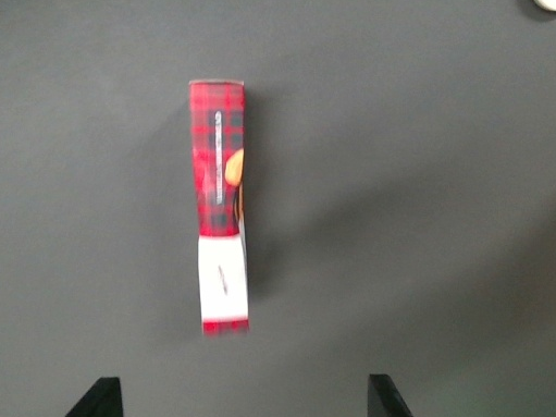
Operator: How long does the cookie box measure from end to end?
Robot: 0.202 m.
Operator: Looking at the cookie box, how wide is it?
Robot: 0.036 m.
